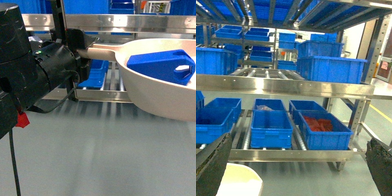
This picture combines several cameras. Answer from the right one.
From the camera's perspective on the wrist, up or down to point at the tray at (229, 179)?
down
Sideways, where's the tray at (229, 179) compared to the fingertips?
9.1 centimeters left
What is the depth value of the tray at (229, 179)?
approximately 26.0 centimeters
